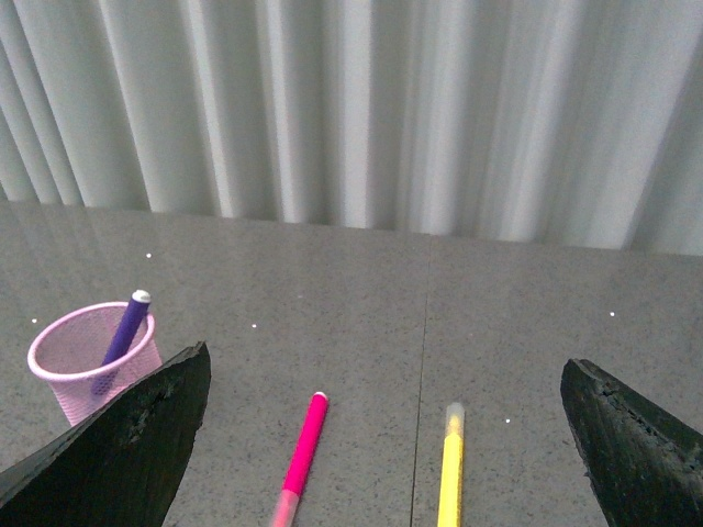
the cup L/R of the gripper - Left.
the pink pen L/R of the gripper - Left.
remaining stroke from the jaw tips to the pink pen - 151 mm.
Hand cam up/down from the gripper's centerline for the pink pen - Down.
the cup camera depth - 378 mm.
